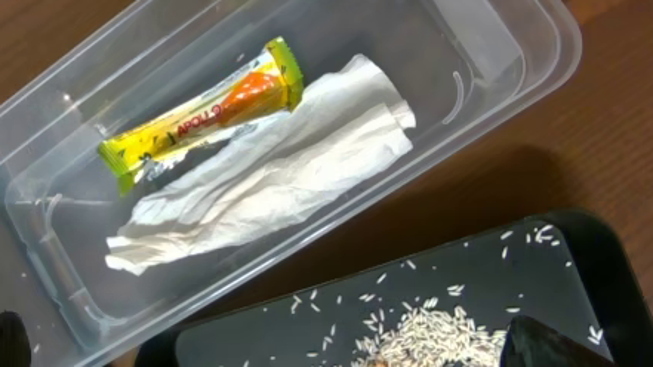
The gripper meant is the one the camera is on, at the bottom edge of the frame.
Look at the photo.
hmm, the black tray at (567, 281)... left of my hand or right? right
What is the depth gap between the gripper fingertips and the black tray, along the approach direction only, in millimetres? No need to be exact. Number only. 150
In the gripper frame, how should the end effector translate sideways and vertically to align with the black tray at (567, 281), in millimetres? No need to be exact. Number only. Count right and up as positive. [173, -92]
